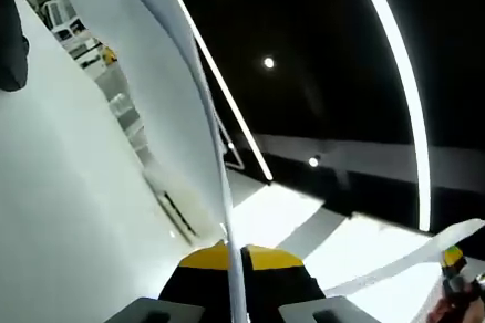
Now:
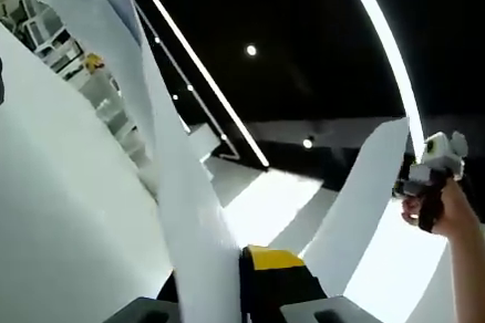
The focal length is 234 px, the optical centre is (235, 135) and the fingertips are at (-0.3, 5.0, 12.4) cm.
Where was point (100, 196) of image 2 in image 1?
[107, 191]
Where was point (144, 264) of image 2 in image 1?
[143, 264]
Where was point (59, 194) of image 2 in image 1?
[70, 185]
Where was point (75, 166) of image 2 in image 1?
[87, 158]
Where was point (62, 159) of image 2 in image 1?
[75, 150]
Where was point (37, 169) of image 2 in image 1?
[51, 158]
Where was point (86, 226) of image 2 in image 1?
[93, 220]
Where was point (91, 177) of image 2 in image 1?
[100, 171]
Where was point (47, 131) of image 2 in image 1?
[63, 119]
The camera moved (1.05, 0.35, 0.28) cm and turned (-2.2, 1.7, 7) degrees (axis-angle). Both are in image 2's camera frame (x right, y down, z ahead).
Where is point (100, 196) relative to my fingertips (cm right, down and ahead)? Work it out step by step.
In image 1: (107, 191)
Lens distortion: too large to triangulate
Estimated depth ≈ 25.4 cm
Right of the camera ≈ -17.3 cm
Down from the camera ≈ 7.7 cm
Offset = (right, down, depth) - fingertips = (-17.3, 7.7, 25.4) - (-0.3, 5.0, 12.4) = (-17.0, 2.7, 13.0) cm
Would the fingertips close on that exact spot? no
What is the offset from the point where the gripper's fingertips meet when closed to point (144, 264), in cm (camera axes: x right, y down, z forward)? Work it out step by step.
In image 1: (143, 264)
Lens distortion: too large to triangulate
Estimated depth ≈ 21.1 cm
Right of the camera ≈ -9.9 cm
Down from the camera ≈ 14.0 cm
Offset = (right, down, depth) - fingertips = (-9.9, 14.0, 21.1) - (-0.3, 5.0, 12.4) = (-9.6, 9.0, 8.7) cm
Would the fingertips close on that exact spot? no
